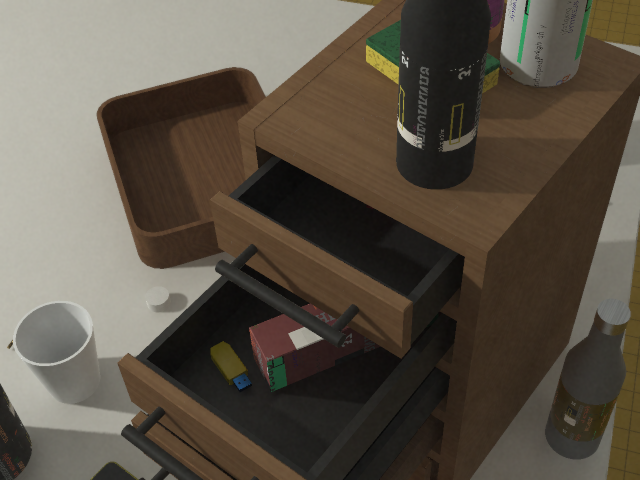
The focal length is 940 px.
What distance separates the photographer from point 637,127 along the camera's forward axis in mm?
1360

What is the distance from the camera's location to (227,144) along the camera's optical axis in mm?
1365

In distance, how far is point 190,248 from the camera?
1209 millimetres

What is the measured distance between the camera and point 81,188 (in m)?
1.322

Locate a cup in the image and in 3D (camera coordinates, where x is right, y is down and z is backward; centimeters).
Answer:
(57, 342), at (-30.8, 12.0, -110.4)

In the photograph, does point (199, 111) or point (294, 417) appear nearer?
point (294, 417)

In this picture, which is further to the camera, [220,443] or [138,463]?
[138,463]

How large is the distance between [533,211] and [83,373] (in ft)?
1.868

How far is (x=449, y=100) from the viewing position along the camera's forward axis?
0.648 m

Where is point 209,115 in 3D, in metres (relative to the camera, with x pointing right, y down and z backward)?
(-0.165, -0.186, -1.407)

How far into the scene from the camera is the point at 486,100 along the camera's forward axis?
2.554 ft

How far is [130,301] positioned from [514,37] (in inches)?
24.87

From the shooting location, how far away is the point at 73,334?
3.608 ft

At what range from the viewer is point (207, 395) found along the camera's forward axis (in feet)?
2.589

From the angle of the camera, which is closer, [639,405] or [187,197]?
[187,197]

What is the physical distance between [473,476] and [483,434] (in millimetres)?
79

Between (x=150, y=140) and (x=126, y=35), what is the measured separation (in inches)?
10.45

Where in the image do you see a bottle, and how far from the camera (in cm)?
[589, 385], 91.9 cm

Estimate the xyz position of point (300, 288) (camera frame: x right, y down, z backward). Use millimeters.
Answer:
(-15, 38, -742)
